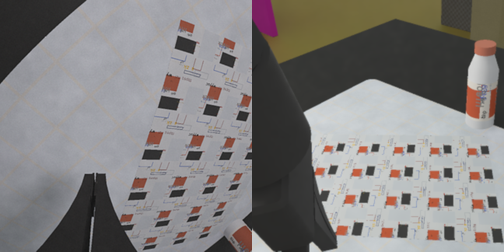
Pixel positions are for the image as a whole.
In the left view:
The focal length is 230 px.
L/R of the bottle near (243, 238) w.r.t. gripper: right
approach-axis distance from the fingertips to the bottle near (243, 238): 5 inches
